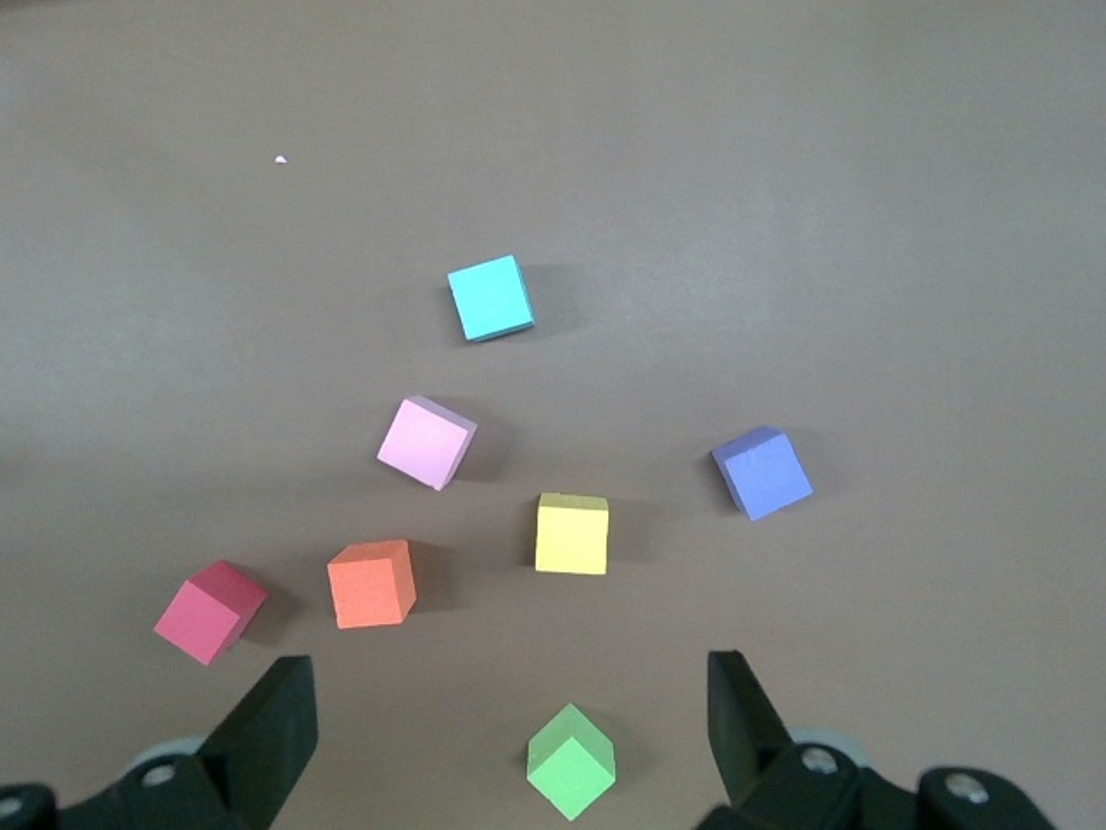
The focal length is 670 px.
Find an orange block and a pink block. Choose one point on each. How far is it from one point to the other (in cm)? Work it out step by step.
Orange block: at (370, 574), depth ≈ 59.9 cm
Pink block: at (427, 440), depth ≈ 58.4 cm
Gap in the image plane ≈ 13.3 cm
Depth gap = 59.9 − 58.4 = 1.5 cm
Straight-line distance = √(gap in the image plane² + depth gap²) = √(13.3² + 1.5²) = 13.4 cm
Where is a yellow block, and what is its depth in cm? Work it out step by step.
Location: (571, 519)
Edges: (570, 571), (574, 495)
Span in the image = √((574 − 570)² + (571 − 495)²) = 76 px
True span ≈ 6.8 cm
Distance from the camera = focal length × true span ÷ span in the image = 670 × 6.8 ÷ 76 = 59.9 cm
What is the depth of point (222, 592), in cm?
62.1
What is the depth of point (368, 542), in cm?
65.5
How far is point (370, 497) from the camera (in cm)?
65.2
